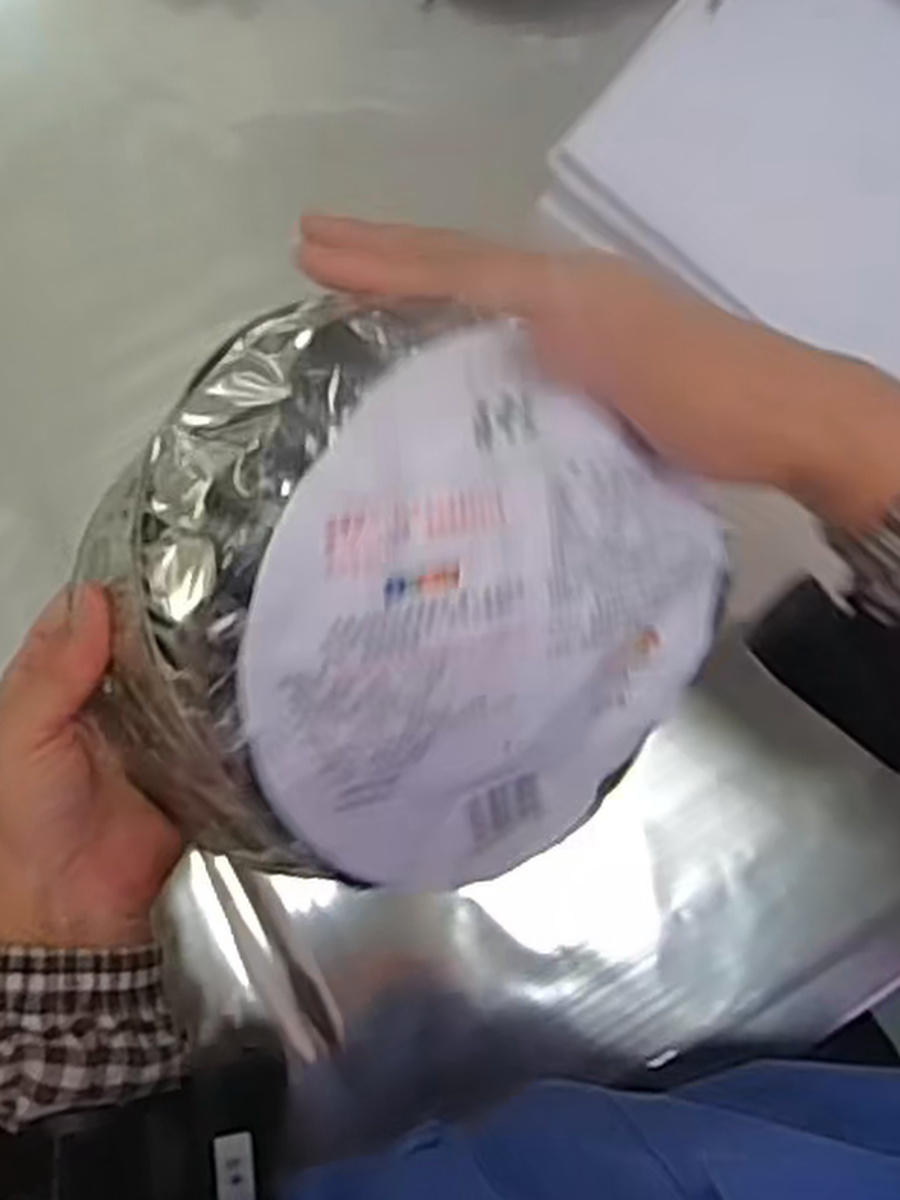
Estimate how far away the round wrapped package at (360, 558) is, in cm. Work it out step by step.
Opposite edges: (553, 382), (192, 845)
Physical span: about 17.5 cm
Apparent span = sqrt((553 - 192)^2 + (845 - 382)^2) = 587 px
Focal length: about 1190 px
Depth = focal length * physical span / apparent span = 1190 * 17.5 / 587 = 35.5 cm
